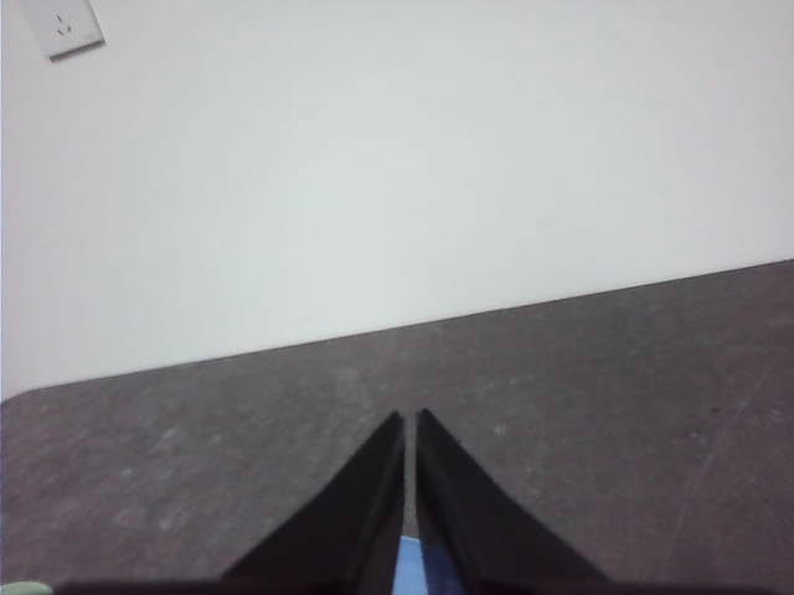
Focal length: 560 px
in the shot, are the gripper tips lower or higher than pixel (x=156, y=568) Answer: higher
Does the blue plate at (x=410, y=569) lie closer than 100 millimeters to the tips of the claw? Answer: no
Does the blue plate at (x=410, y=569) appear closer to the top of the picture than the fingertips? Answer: no
